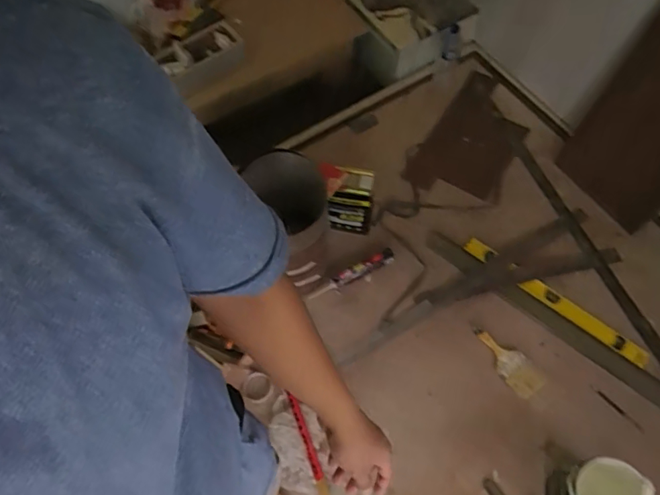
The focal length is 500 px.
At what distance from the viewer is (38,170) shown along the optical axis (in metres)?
0.19

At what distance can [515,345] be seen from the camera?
1.49 meters

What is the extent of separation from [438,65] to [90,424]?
1.84 m

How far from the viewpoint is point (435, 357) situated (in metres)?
1.48

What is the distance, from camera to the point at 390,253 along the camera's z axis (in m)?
1.61

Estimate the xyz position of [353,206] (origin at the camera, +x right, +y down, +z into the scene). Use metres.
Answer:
(0.070, -0.124, 1.512)

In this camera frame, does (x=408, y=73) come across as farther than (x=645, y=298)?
Yes

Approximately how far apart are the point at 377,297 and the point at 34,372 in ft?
4.59

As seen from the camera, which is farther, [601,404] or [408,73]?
[408,73]

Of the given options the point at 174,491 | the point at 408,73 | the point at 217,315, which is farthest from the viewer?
the point at 408,73

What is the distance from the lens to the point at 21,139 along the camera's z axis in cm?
18.8

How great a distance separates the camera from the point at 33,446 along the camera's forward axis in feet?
0.71

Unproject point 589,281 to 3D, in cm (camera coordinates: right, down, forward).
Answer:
(80.2, 10.5, 155.5)

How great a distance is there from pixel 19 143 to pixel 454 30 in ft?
5.93

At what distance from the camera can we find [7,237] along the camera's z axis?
7.37 inches

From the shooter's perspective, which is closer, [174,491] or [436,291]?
[174,491]

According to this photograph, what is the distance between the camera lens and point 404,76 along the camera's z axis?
6.259 ft

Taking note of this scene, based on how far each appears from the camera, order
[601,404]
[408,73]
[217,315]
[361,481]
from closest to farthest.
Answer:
1. [217,315]
2. [361,481]
3. [601,404]
4. [408,73]

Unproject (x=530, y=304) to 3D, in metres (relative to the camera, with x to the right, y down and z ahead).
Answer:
(0.618, 0.177, 1.547)

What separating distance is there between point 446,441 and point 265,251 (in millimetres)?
1234

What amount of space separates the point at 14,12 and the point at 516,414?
4.841 ft

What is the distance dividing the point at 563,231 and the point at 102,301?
1.70 metres

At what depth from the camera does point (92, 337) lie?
0.731 ft
